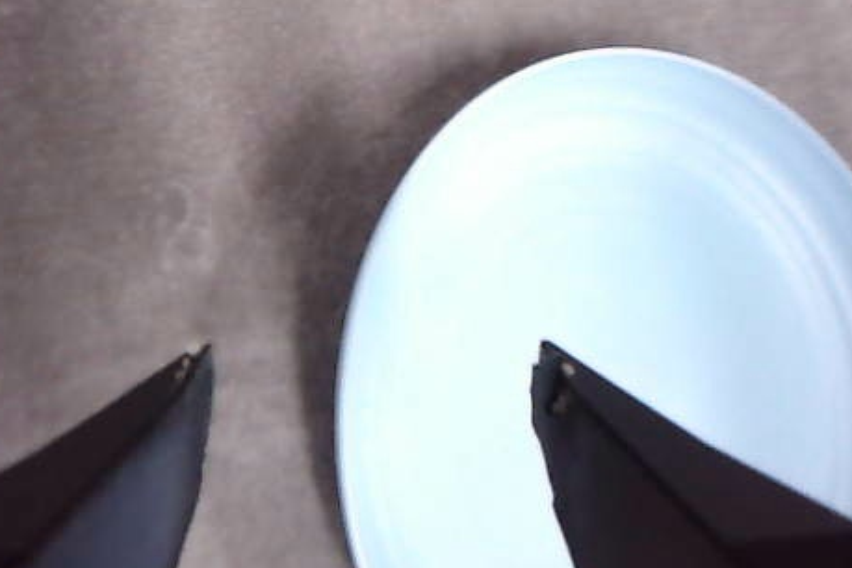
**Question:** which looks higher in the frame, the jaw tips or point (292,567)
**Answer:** The jaw tips

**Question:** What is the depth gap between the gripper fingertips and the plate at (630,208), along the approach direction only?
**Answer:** 13.3 centimetres

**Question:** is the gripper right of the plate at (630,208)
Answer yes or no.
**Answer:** No

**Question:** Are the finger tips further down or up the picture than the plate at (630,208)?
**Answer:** Down

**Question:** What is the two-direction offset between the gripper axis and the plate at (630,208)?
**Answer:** 8.1 centimetres to the right, 2.3 centimetres down

